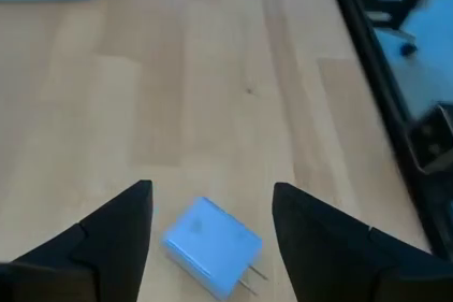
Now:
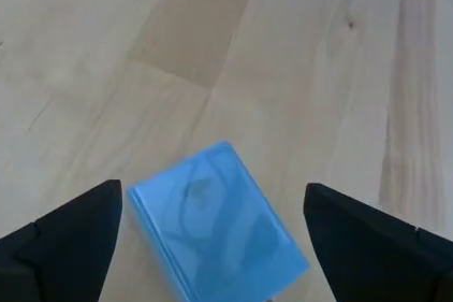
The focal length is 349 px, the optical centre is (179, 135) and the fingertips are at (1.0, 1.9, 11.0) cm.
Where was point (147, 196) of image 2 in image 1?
[172, 238]
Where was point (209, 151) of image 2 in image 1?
[194, 205]
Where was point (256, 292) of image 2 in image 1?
[239, 263]
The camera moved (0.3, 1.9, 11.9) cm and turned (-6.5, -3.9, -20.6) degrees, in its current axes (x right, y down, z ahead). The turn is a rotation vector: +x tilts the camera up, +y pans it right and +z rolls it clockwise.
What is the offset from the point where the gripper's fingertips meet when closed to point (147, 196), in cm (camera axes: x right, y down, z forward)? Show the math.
Same point in image 1: (172, 238)
Lens distortion: small
With the camera's turn undone = (172, 238) rotated by (6.5, 3.9, 20.6) degrees = (167, 192)
Shift in x = 167 − 147 = 20 px
Pixels from centre = 167 − 179 = -12 px
Depth = (focal length × move right − pixels from centre × move ahead) / shift = (349 × 0.3 − (-12) × 11.9) / 20 = (104.7 − (-142.8)) / 20 = 247.5 / 20 = 12.4 cm
Right of the camera = (x − centre x) × depth / focal length = (147 − 179) × 12.4 / 349 = -1.1 cm
Down from the camera = (y − centre y) × depth / focal length = (196 − 135) × 12.4 / 349 = 2.2 cm
From the fingertips = (right, down, depth) − fingertips = (-1.1, 2.2, 12.4) − (1.0, 1.9, 11.0) = (-2.1, 0.3, 1.4) cm
Between the fingers? maybe
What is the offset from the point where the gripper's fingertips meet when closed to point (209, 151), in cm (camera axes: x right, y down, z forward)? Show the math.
Same point in image 1: (194, 205)
Lens distortion: small
With the camera's turn undone = (194, 205) rotated by (6.5, 3.9, 20.6) degrees = (199, 170)
Shift in y = 170 − 151 = 19 px
Pixels from centre = 170 − 135 = 35 px
Depth = (focal length × move down − pixels from centre × move ahead) / shift = (349 × 1.9 − 35 × 11.9) / 19 = (663.1 − 416.5) / 19 = 246.6 / 19 = 13.0 cm
Right of the camera = (x − centre x) × depth / focal length = (209 − 179) × 13.0 / 349 = 1.1 cm
Down from the camera = (y − centre y) × depth / focal length = (151 − 135) × 13.0 / 349 = 0.6 cm
From the fingertips = (right, down, depth) − fingertips = (1.1, 0.6, 13.0) − (1.0, 1.9, 11.0) = (0.1, -1.3, 2.0) cm
Between the fingers? no
